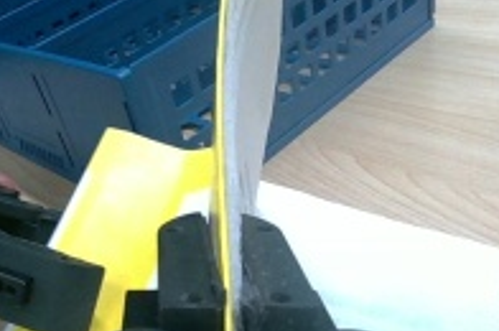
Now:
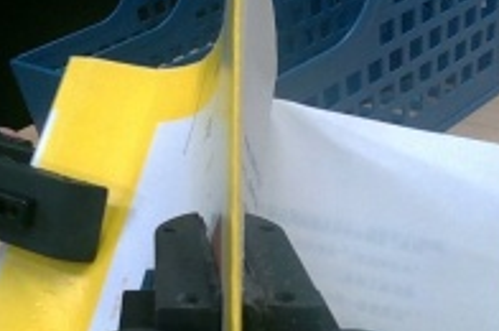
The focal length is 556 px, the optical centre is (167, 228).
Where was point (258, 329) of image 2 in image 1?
moved
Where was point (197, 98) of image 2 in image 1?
moved
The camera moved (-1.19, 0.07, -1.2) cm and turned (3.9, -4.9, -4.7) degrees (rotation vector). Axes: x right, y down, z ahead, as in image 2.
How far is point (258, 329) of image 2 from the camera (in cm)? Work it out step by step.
Match in image 1: it moved, so can't triangulate
Depth ≈ 7.7 cm
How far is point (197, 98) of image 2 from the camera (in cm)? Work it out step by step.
Match in image 1: it moved, so can't triangulate
Depth ≈ 17.5 cm
